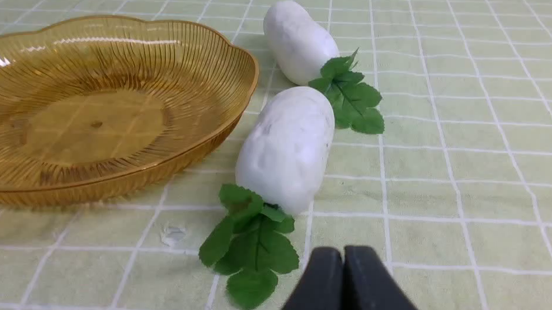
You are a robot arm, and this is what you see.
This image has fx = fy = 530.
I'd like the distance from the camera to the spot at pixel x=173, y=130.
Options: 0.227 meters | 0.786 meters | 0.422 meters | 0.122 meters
0.422 meters
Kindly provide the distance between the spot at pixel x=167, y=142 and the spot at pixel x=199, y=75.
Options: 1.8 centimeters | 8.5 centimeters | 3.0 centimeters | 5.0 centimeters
8.5 centimeters
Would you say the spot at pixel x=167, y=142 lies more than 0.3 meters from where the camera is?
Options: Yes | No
Yes
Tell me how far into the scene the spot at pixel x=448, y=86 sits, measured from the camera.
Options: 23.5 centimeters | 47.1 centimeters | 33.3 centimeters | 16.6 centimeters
47.1 centimeters
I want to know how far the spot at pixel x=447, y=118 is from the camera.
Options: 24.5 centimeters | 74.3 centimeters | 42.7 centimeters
42.7 centimeters
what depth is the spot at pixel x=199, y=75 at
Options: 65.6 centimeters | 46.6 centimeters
46.6 centimeters
